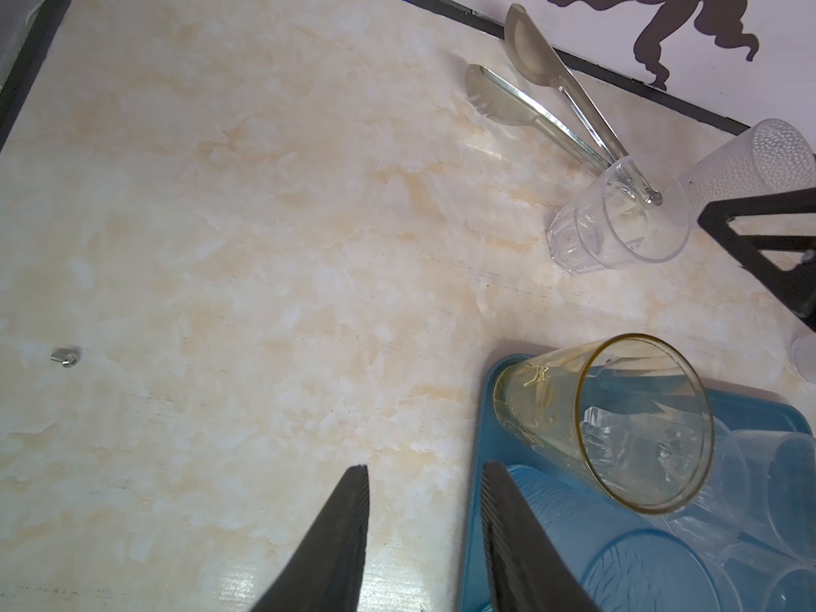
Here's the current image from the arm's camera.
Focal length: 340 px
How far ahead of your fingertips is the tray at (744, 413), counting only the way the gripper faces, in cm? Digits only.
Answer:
20.2
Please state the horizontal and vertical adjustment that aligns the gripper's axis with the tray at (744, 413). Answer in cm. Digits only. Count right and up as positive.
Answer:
33.7, -17.7
